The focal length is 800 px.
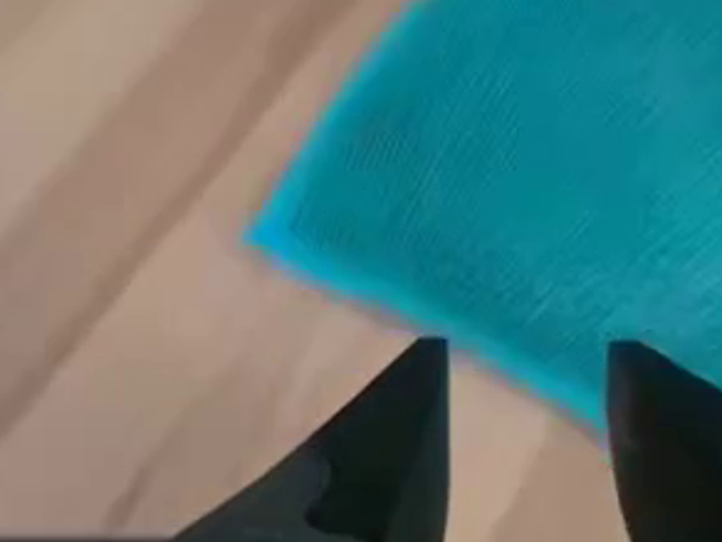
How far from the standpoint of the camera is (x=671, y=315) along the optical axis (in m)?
0.19

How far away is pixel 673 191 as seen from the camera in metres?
0.20

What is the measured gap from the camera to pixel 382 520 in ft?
0.22

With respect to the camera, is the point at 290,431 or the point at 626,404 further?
the point at 290,431

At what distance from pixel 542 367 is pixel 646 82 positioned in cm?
8.0

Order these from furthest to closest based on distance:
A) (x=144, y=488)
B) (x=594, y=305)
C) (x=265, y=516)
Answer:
(x=594, y=305), (x=144, y=488), (x=265, y=516)

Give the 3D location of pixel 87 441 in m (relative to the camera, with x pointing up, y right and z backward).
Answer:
(-0.033, -0.052, -0.162)

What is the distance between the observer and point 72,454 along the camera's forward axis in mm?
161

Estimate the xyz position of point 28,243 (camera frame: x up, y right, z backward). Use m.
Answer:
(0.005, -0.065, -0.166)

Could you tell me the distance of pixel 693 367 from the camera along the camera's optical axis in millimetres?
192

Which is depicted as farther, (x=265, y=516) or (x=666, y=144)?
(x=666, y=144)

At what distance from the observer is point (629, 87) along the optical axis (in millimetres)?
201

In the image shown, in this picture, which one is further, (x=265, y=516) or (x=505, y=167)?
(x=505, y=167)

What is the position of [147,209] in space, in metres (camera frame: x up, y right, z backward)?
(0.013, -0.044, -0.174)

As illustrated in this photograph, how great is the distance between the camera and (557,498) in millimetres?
184

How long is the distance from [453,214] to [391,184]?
0.02m

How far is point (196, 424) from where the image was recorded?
0.17 meters

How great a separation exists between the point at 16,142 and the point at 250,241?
0.05 m

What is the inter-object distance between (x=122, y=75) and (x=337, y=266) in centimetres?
6.2

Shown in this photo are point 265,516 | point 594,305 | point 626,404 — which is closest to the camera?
point 265,516

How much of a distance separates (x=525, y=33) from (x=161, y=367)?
0.384 feet

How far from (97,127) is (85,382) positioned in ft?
0.17

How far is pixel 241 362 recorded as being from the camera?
172mm
